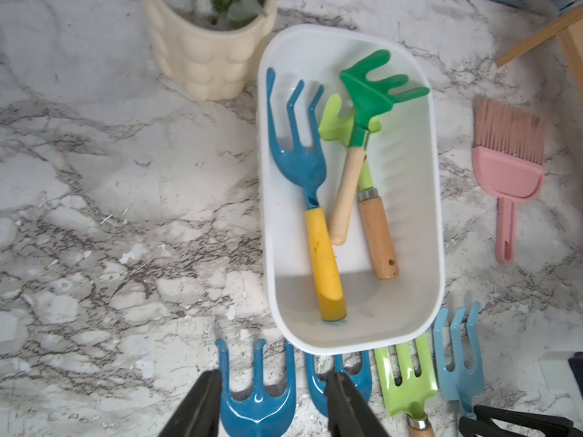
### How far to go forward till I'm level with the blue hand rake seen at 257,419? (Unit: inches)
Roughly 3.3 inches ahead of the tips.

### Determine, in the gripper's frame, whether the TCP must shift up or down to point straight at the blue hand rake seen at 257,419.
For pointing at the blue hand rake seen at 257,419, the required vertical shift in the end effector's frame is down.

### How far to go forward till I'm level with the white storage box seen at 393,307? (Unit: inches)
Roughly 5.4 inches ahead of the tips.

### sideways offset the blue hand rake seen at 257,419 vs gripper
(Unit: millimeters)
14 millimeters left, roughly.

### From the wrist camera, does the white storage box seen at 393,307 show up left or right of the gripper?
Right, as far as I can tell.

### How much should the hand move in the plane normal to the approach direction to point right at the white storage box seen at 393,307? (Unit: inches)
The gripper should go 4.6 inches right and 3.4 inches down.

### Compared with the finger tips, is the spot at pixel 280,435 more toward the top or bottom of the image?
The spot at pixel 280,435 is closer to the bottom edge than the finger tips.

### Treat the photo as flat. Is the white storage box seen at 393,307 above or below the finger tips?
The white storage box seen at 393,307 appears above the finger tips in the photo.

